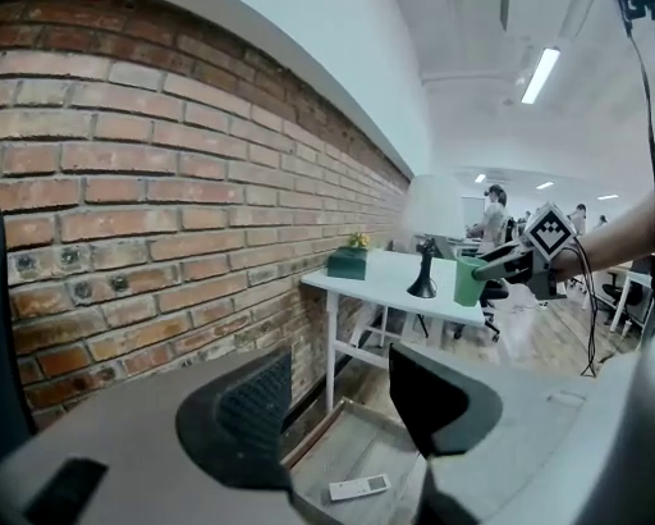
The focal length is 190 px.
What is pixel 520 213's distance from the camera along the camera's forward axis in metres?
3.495

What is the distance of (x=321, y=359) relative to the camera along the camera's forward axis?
0.991 meters

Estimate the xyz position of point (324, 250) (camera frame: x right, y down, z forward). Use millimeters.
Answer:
(-14, -53, 845)

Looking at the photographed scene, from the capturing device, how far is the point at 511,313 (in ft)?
6.093

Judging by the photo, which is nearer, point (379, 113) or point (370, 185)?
point (379, 113)

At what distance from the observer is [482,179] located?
371.3 cm

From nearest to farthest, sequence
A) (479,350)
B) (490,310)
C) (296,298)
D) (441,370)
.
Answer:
(441,370) → (296,298) → (479,350) → (490,310)

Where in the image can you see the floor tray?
[376,444]

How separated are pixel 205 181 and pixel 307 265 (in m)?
0.472

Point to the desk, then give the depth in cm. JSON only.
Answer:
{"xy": [383, 281], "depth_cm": 70.4}

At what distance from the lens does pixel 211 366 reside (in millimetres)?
67

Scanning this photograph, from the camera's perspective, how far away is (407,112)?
3.946 ft

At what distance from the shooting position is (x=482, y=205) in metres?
3.687

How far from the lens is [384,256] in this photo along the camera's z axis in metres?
1.134

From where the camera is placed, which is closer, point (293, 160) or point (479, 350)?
point (293, 160)

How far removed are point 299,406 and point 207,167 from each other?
107.1cm

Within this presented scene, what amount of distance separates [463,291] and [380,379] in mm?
1053

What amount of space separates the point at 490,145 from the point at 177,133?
4226mm

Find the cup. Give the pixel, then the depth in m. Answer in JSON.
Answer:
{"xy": [468, 281], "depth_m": 0.326}

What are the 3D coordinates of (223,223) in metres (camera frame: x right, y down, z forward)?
(-0.264, -0.095, 0.456)
